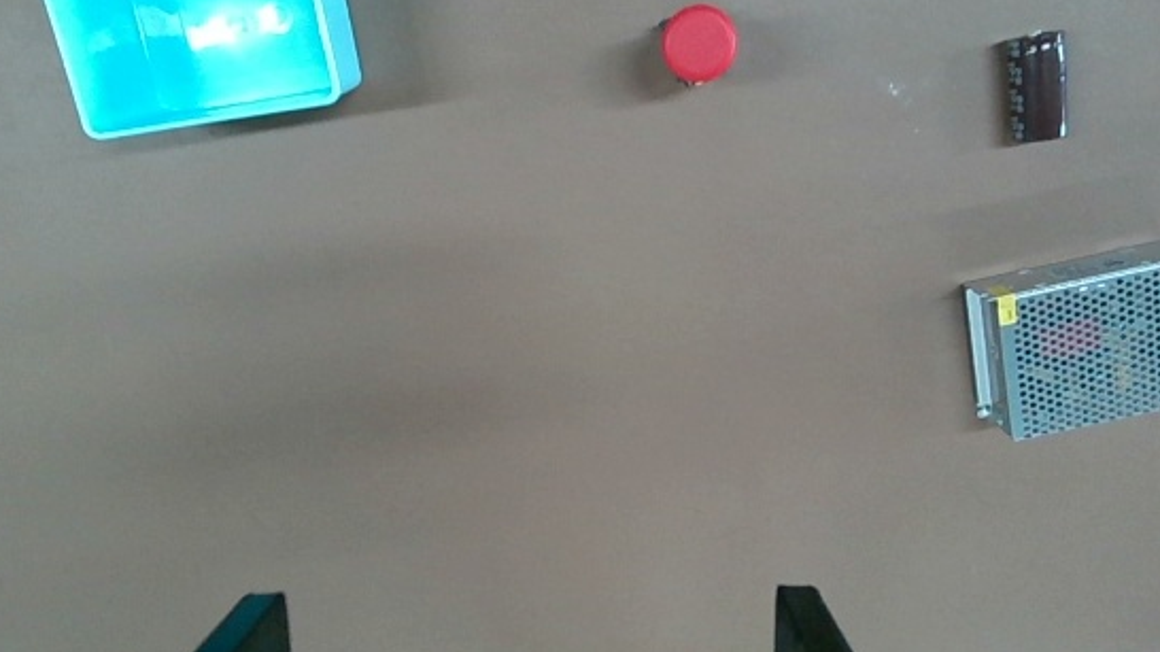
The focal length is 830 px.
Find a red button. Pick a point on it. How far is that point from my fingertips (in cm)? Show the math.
Where the fingertips would meet: at (537, 609), depth ~ 16.4 cm
Red button: at (697, 35), depth ~ 42.3 cm
Forward = object depth - fingertip depth = 42.3 - 16.4 = 25.9 cm
Right of the fingertips ~ 6.6 cm
Down from the fingertips ~ -19.8 cm
Distance = sqrt(forward**2 + right**2 + down**2) = sqrt(25.9**2 + 6.6**2 + (-19.8)**2) = 33.3 cm
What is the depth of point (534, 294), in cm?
54.1
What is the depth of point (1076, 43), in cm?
49.3
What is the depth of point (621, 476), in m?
0.58
